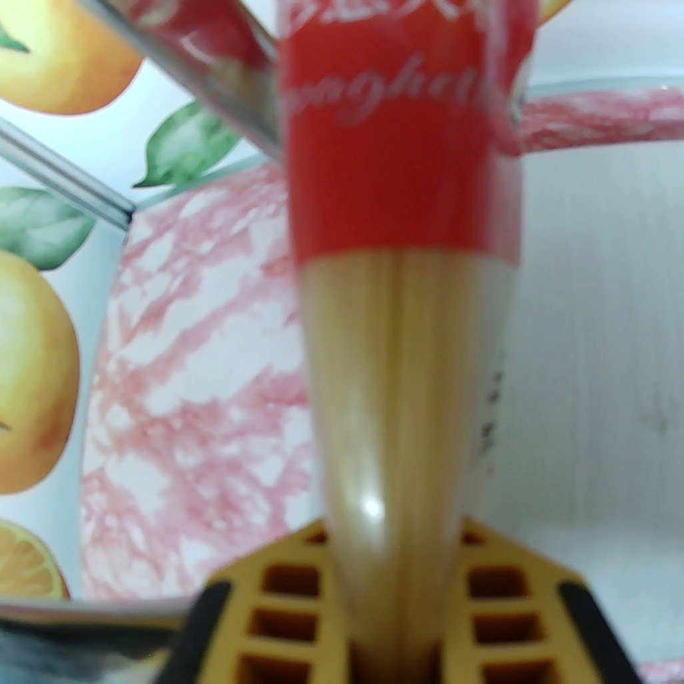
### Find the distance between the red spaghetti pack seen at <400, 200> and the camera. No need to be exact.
2 inches

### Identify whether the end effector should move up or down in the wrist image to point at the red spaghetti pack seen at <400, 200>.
up

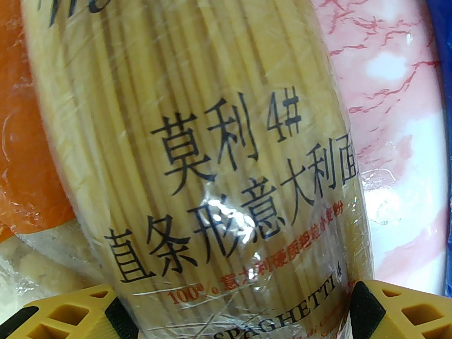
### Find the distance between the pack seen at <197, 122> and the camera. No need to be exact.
2 inches

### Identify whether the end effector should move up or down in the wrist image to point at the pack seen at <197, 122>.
up

